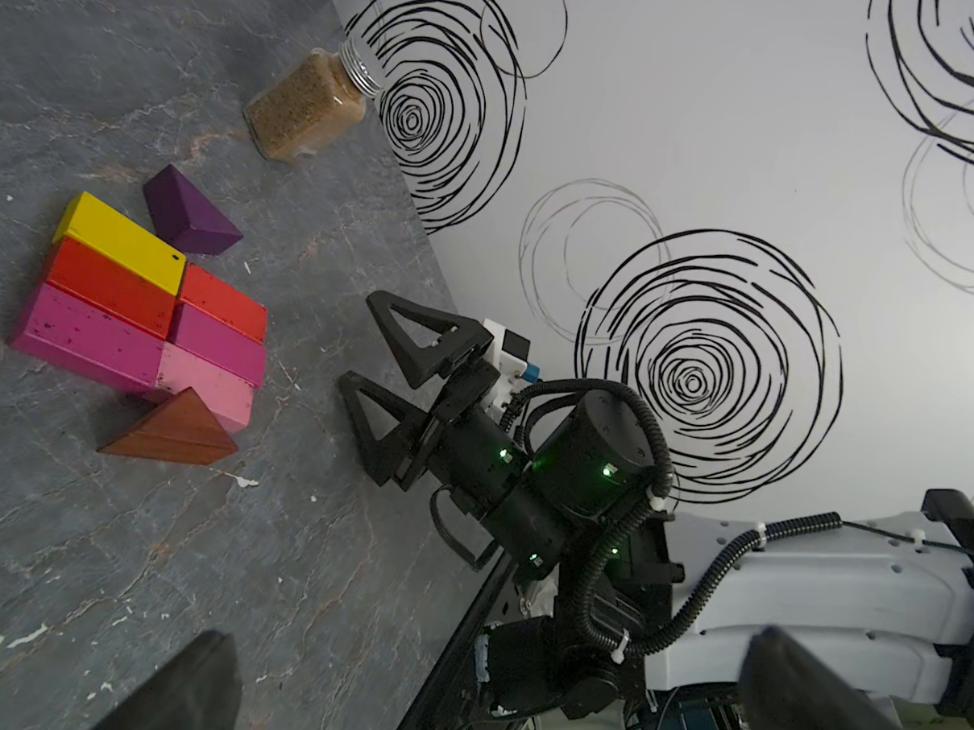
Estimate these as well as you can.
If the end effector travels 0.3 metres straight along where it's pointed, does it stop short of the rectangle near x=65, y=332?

No

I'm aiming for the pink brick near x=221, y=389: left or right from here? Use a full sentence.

In this image, the pink brick near x=221, y=389 sits on the gripper's left.

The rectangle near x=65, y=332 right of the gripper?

No

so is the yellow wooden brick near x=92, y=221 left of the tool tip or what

Yes

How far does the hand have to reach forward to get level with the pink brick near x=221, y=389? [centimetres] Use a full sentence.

To be level with the pink brick near x=221, y=389, the gripper must still advance 21.6 centimetres.

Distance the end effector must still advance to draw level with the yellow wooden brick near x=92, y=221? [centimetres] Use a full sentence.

The along-axis distance from the fingertips to the yellow wooden brick near x=92, y=221 works out to 22.2 centimetres.

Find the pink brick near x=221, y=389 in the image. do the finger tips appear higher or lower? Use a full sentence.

The finger tips are lower in the image.

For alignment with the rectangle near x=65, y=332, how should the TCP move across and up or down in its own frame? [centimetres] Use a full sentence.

In the tool frame, pointing the fingers straight at the rectangle near x=65, y=332 calls for a shift of 19.8 centimetres to the left and 2.1 centimetres down.

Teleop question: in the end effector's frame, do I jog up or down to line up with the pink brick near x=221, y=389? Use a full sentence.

To aim directly at the pink brick near x=221, y=389, the end effector must shift, in its own frame, down.

